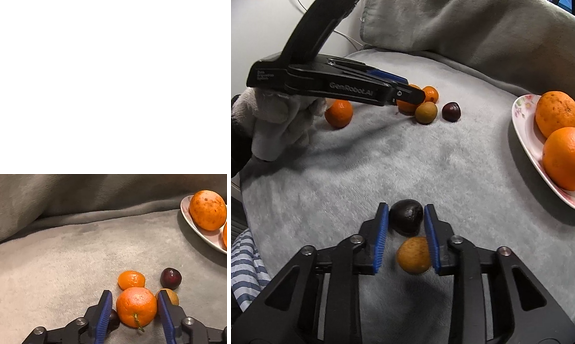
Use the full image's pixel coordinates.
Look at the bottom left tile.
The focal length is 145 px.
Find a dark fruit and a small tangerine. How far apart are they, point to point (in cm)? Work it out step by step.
Dark fruit: at (114, 319), depth ≈ 11.9 cm
Small tangerine: at (131, 280), depth ≈ 14.0 cm
Difference in the image plane ≈ 3.6 cm
Depth difference = 14.0 − 11.9 = 2.1 cm
Distance = √(difference in the image plane² + depth difference²) = √(3.6² + 2.1²) = 4.2 cm
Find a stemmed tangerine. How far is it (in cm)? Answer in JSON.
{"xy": [136, 307], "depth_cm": 11.0}
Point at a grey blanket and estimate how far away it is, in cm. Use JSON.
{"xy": [44, 270], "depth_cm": 14.8}
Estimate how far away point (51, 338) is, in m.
0.064
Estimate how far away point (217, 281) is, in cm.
17.0
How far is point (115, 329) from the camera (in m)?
0.122
